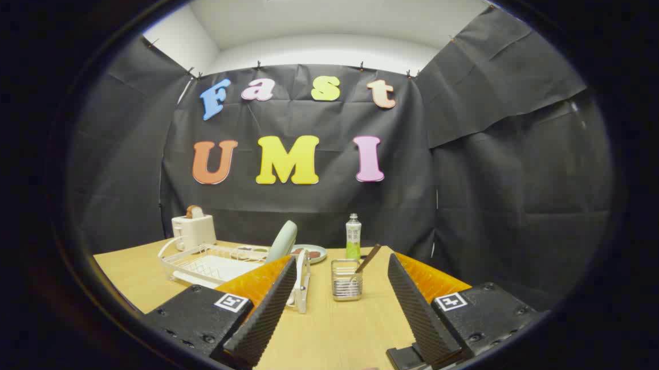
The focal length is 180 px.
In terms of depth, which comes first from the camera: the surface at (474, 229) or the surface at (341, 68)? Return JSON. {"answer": "surface at (474, 229)"}
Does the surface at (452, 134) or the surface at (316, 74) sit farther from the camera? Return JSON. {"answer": "surface at (316, 74)"}
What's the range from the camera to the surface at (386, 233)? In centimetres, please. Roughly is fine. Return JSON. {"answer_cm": 102}
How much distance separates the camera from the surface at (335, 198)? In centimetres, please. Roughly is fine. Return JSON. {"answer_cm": 102}
